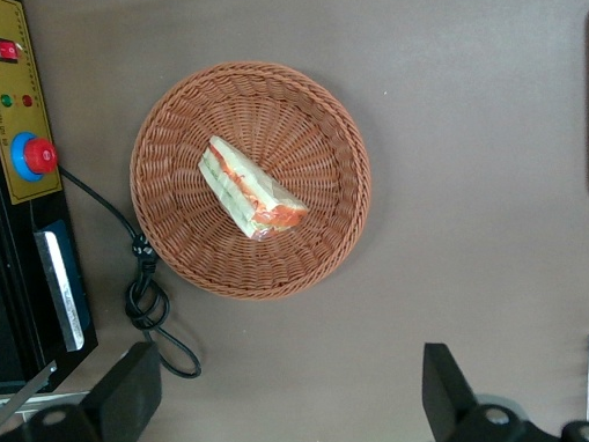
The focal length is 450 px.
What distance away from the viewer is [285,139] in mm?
567

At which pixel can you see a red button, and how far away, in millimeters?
[42,156], 537 millimeters

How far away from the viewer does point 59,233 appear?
0.59m

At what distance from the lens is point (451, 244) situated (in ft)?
1.98

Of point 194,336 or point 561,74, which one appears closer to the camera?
point 561,74

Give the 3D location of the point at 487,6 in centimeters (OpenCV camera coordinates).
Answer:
(23.8, -26.4, 52.5)

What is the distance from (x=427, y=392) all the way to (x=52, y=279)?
517 millimetres

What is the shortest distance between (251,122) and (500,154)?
326 millimetres

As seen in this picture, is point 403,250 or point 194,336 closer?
point 403,250

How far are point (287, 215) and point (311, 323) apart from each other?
7.93 inches

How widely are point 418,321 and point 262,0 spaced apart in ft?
1.56

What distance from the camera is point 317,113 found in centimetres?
54.1

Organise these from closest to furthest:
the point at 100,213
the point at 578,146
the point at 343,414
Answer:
the point at 578,146 < the point at 100,213 < the point at 343,414

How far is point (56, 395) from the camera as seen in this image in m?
0.70

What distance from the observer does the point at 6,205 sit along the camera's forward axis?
0.51 metres

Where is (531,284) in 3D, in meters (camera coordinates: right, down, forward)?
(0.333, 0.089, 0.608)

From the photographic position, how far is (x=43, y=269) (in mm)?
553

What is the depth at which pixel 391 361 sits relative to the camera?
2.144ft
